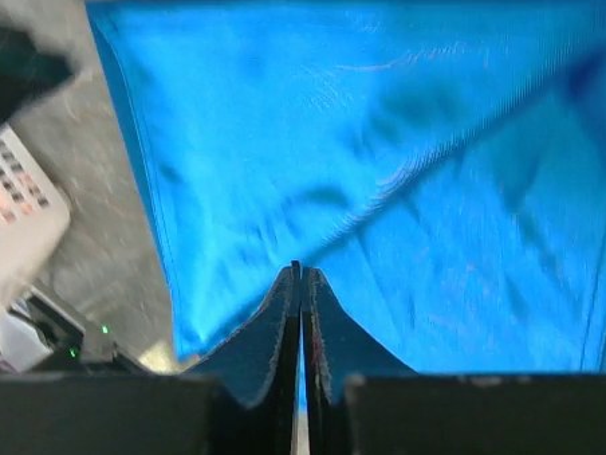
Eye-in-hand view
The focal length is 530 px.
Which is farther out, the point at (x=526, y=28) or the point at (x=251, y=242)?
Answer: The point at (x=251, y=242).
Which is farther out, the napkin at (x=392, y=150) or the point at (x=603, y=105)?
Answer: The napkin at (x=392, y=150).
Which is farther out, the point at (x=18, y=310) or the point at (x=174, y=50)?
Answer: The point at (x=18, y=310).
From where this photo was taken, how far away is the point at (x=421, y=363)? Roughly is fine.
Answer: Roughly 249 millimeters.
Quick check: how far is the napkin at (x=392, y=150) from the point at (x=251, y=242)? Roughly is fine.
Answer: Roughly 105 millimeters.
